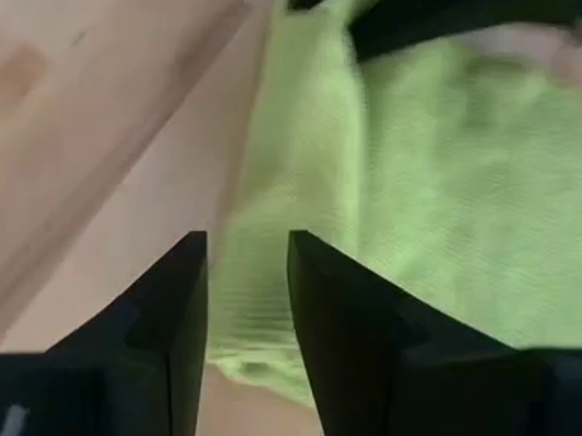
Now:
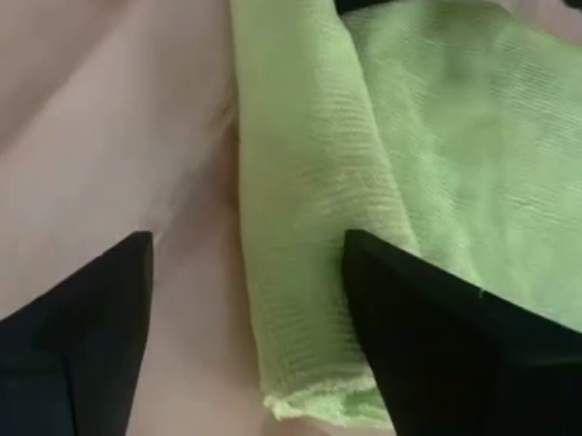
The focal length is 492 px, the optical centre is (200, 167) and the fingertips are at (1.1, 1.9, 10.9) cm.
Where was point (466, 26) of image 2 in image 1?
[497, 80]
